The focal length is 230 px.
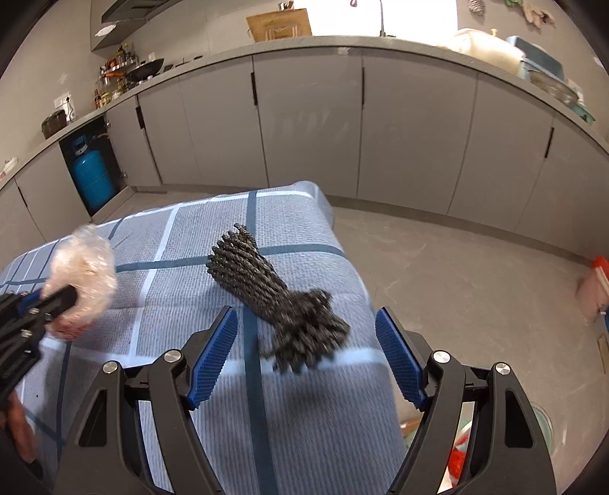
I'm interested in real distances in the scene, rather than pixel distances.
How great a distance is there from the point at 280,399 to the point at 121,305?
0.170 m

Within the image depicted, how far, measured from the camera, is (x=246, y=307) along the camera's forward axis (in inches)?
6.58

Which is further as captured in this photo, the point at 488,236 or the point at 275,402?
the point at 488,236

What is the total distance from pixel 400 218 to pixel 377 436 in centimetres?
102.6

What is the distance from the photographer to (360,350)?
14.1cm

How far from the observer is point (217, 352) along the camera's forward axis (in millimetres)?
86

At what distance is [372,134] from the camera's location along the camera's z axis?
783mm

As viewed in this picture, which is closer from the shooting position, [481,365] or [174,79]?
[481,365]

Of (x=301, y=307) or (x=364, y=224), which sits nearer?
(x=301, y=307)

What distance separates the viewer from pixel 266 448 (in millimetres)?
97

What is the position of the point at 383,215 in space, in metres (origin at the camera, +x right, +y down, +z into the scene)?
(0.360, -0.160, 1.034)

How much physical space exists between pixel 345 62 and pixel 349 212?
2.150 ft

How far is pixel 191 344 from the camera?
8.0cm

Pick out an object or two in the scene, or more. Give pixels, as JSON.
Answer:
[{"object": "pale green trash bin", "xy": [540, 419]}, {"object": "orange-lidded bucket", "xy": [593, 286]}]

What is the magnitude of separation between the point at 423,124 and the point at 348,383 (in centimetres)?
87.2

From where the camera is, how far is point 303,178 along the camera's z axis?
1.014 m

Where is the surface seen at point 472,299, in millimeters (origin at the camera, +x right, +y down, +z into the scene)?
(606, 179, 681)

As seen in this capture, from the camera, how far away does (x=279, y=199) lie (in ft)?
0.902
